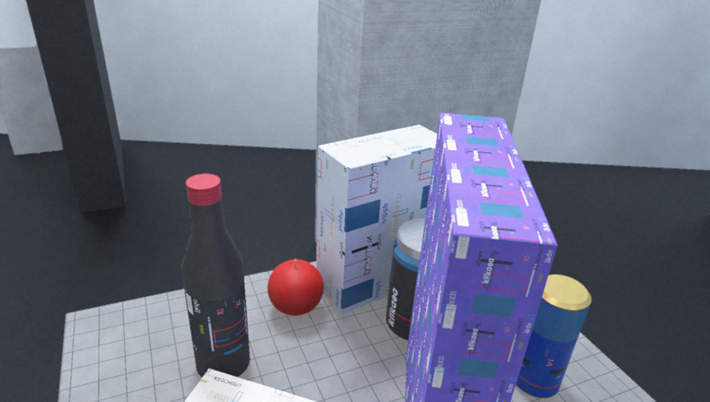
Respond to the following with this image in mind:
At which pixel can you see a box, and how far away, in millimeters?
(476,267), 289 millimeters

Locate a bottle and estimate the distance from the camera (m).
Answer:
(214, 284), 0.486 m

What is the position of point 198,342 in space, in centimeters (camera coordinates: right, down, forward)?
(-16.2, 14.8, 52.8)

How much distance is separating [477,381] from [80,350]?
18.44 inches

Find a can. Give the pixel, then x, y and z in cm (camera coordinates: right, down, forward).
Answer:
(553, 336), at (19.8, 13.5, 50.7)

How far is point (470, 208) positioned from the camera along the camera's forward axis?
30.5cm

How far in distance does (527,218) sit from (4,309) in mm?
1883

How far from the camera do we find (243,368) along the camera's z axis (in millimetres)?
562

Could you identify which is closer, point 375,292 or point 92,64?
point 375,292

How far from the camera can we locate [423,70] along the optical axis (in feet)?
4.90

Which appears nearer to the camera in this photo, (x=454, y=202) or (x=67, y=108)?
(x=454, y=202)

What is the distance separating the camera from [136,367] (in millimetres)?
564

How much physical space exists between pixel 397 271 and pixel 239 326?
183mm

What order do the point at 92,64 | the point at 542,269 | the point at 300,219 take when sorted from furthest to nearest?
the point at 300,219
the point at 92,64
the point at 542,269

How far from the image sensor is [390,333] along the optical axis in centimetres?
62.8

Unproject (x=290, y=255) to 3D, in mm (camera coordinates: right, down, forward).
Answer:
(-256, 213, 2001)

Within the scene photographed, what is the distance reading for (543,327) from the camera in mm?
508

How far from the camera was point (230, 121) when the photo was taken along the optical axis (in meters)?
2.81

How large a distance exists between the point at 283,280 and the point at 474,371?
330mm

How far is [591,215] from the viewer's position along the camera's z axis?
2387 mm
